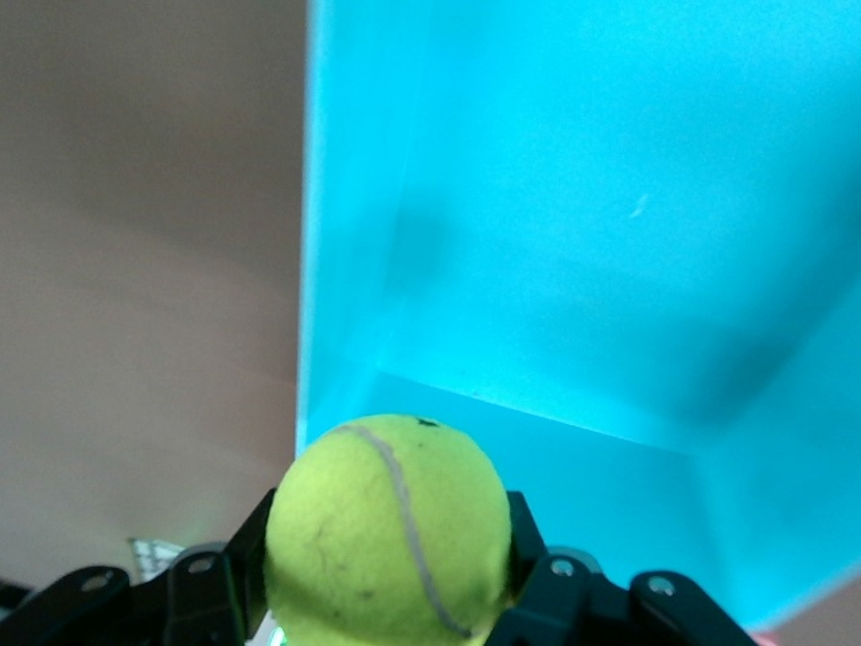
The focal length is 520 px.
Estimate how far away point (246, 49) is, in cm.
22.8
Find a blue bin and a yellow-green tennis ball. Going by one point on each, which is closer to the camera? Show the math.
Blue bin: at (584, 209), depth ≈ 25.0 cm
Yellow-green tennis ball: at (390, 525), depth ≈ 11.4 cm
Compare the depths: 11.4 < 25.0
Closer: yellow-green tennis ball
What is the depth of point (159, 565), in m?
0.582
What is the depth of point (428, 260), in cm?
28.1
